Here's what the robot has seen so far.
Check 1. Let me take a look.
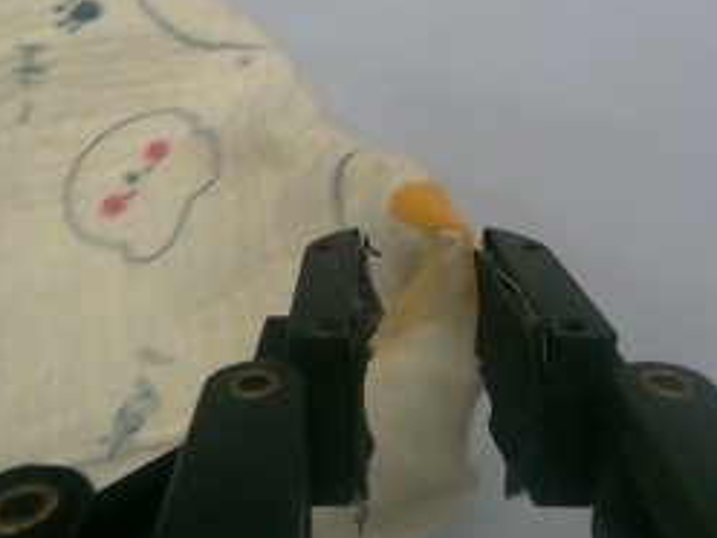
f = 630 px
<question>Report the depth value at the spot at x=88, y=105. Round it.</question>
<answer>The spot at x=88, y=105 lies at roughly 8 in from the camera.</answer>
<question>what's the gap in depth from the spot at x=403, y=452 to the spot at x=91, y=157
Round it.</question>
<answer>Relative to the spot at x=403, y=452, the spot at x=91, y=157 is further back by 4 in.</answer>
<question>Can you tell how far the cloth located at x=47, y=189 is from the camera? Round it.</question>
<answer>The scene depth at the cloth located at x=47, y=189 is 8 in.</answer>
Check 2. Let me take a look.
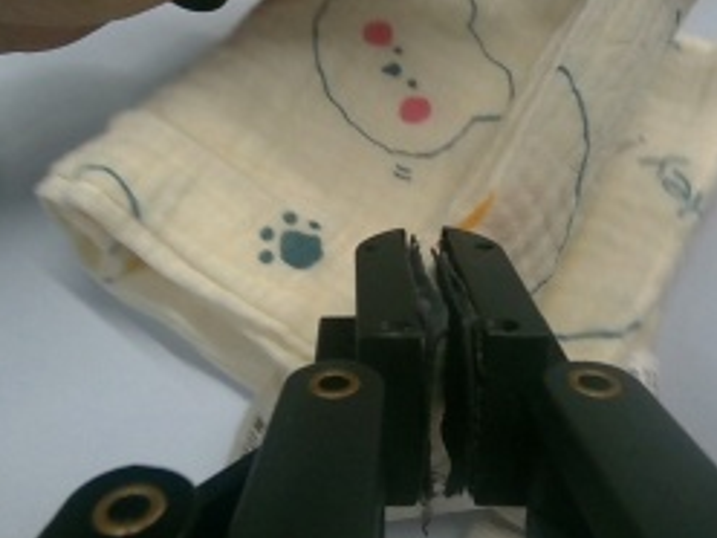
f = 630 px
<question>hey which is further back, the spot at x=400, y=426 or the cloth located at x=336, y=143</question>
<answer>As for the spot at x=400, y=426 and the cloth located at x=336, y=143, the farther away is the cloth located at x=336, y=143.</answer>
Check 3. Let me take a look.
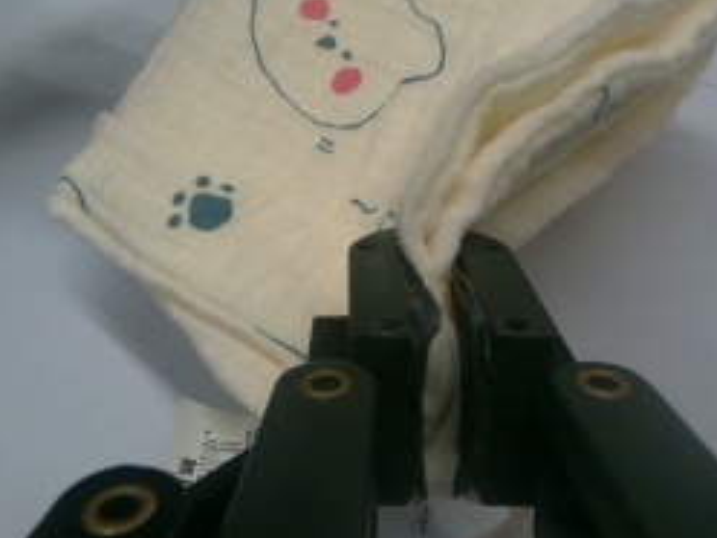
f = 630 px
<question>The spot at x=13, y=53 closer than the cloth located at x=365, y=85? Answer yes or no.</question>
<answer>No</answer>
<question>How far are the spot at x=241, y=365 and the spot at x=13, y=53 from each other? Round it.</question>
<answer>Between the spot at x=241, y=365 and the spot at x=13, y=53, the distance is 10 in.</answer>
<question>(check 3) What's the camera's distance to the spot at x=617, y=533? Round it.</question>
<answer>The spot at x=617, y=533 is at a depth of 2 in.</answer>
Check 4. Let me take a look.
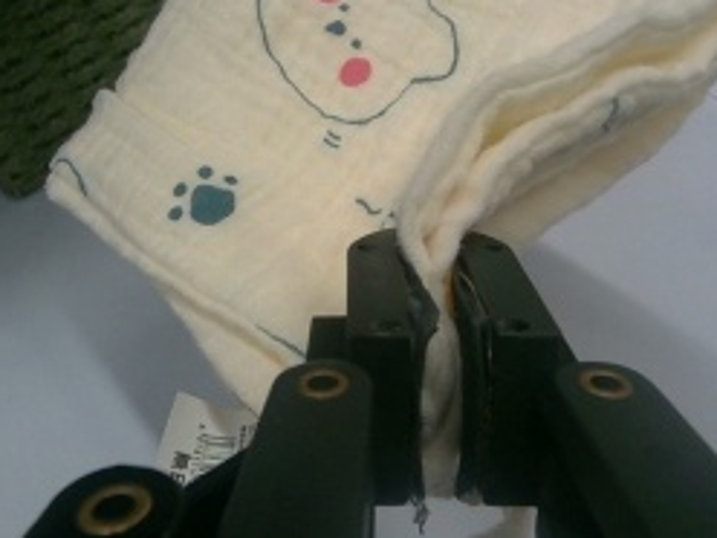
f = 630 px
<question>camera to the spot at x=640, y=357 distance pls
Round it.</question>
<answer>In this image, the depth of the spot at x=640, y=357 is roughly 8 in.</answer>
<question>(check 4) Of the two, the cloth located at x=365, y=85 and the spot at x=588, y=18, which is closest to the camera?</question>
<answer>In the depth comparison of the cloth located at x=365, y=85 and the spot at x=588, y=18, the closer one is the spot at x=588, y=18.</answer>
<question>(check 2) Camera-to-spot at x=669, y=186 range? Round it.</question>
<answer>The distance from the camera to the spot at x=669, y=186 is 6 in.</answer>
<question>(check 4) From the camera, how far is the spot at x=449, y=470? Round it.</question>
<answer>The z-distance from the camera to the spot at x=449, y=470 is 3 in.</answer>
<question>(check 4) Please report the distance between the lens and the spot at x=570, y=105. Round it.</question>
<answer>From where the picture was taken, the spot at x=570, y=105 is about 4 in away.</answer>
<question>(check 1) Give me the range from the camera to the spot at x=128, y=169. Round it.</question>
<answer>Seen from the camera, the spot at x=128, y=169 lies at a depth of 8 in.</answer>
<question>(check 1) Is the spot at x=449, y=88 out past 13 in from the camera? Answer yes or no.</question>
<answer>No</answer>
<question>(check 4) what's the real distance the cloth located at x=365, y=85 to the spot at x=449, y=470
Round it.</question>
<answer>The distance separating the cloth located at x=365, y=85 and the spot at x=449, y=470 is roughly 3 in.</answer>
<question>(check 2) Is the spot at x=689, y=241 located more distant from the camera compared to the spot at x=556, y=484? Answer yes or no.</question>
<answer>Yes</answer>
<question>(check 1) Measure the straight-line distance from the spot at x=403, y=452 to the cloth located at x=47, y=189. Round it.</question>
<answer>The vector from the spot at x=403, y=452 to the cloth located at x=47, y=189 has a length of 6 in.</answer>
